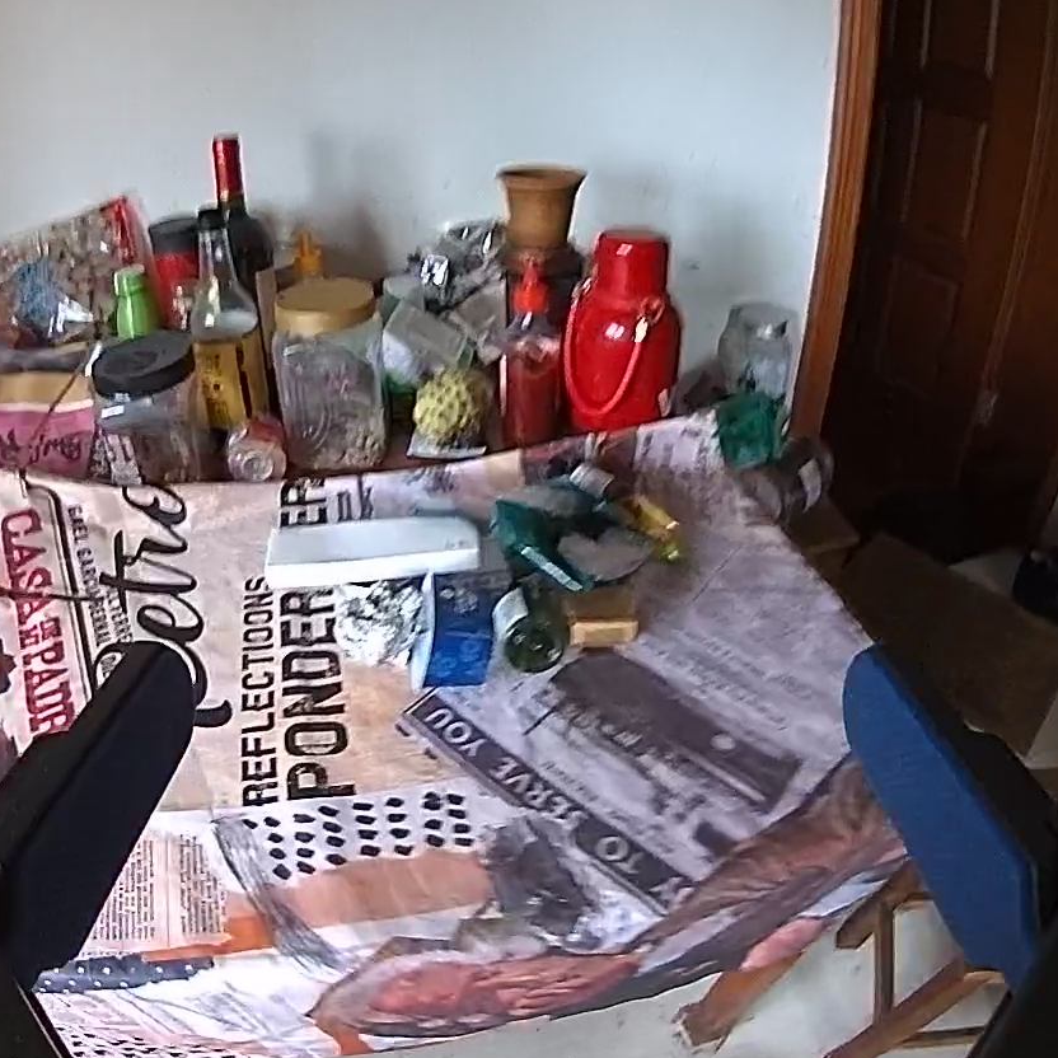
The flat white box vs the red thermos, which is nearer the lens? -> Looks like the flat white box.
Measure the width of the red thermos from the image. [inches] -> Probably around 4.2 in.
Please tell me the depth of the printed tablecloth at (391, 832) as seen from the camera. [inches] -> The printed tablecloth sits about 15.4 in away.
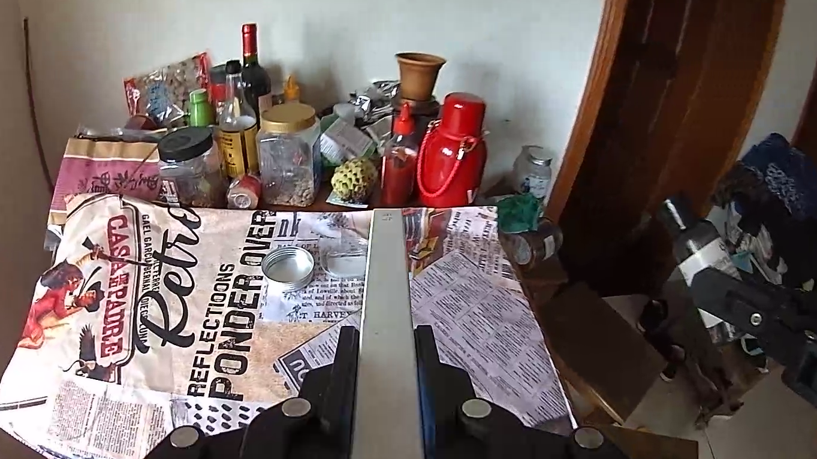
The round metal lid vs the flat grey box, which is nearer the lens? -> Looks like the flat grey box.
Measure the width of the round metal lid from the image. [inches] -> Probably around 2.9 in.
Please tell me the depth of the table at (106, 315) as seen from the camera. [inches] -> The table sits about 15.7 in away.
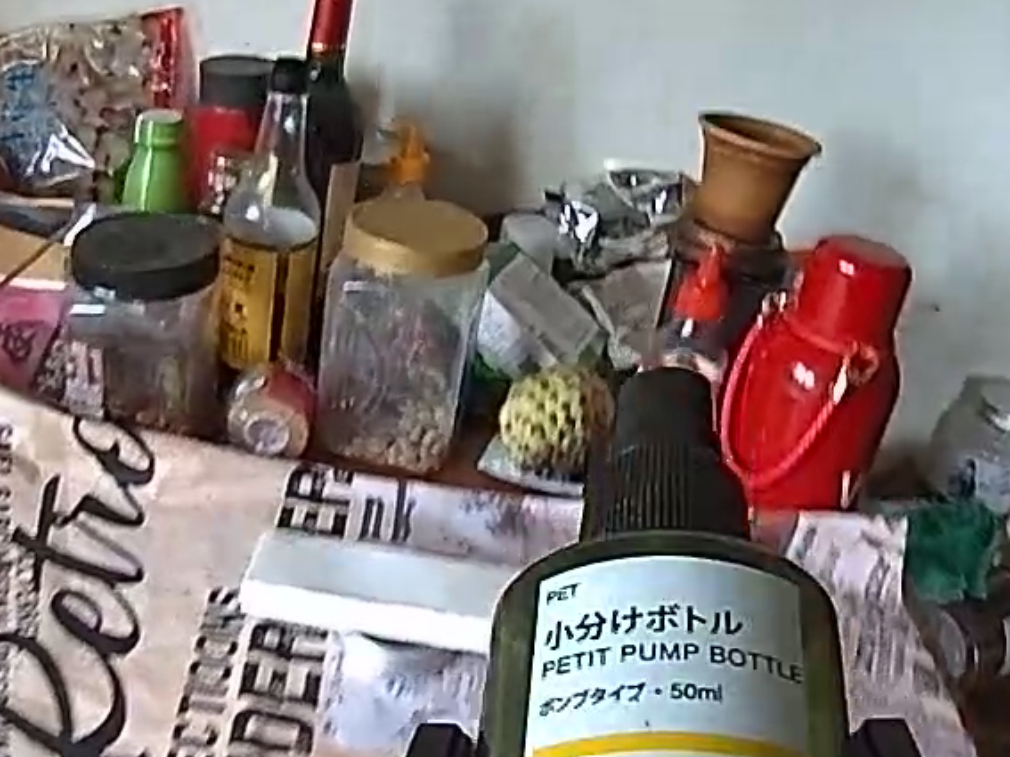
Please tell me the depth of the red thermos as seen from the camera. [inches] -> The red thermos sits about 26.0 in away.
